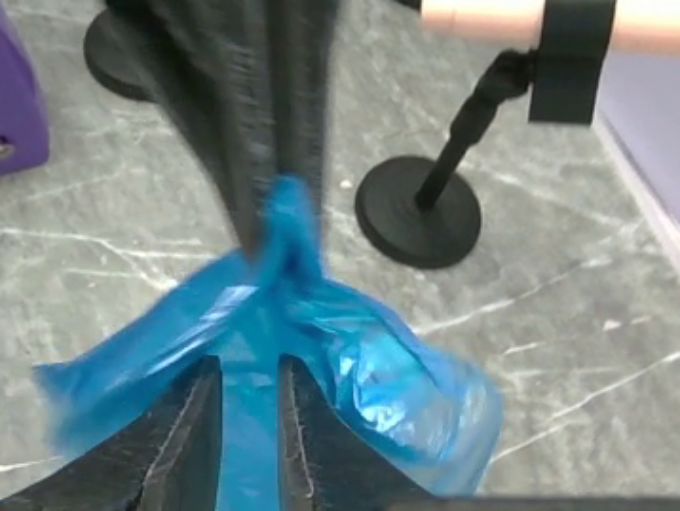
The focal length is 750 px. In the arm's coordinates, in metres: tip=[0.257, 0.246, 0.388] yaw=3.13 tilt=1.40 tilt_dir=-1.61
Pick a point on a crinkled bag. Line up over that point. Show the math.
Crinkled bag: pixel (295, 320)
Where the gripper would land: (247, 375)
Gap right in the image ≈ 0.007 m
Gap up in the image ≈ 0.007 m
Image right, in the arm's axes = (cos(yaw), sin(yaw)) = (cos(3.13), sin(3.13)) = (-1.000, 0.012)
Image up, in the arm's axes = (-sin(yaw), cos(yaw)) = (-0.012, -1.000)
Move = gap right × image right + gap up × image up = 0.007 × (-1.000, 0.012) + 0.007 × (-0.012, -1.000) = (-0.007, -0.007) m
Target = tip + move = (0.257, 0.246) + (-0.007, -0.007) = (0.250, 0.239) m
Distance to move = √((-0.007)² + (-0.007)²) = 0.010 m
Lined up already (within 0.02 m)? 0.010 < 0.02, so yes
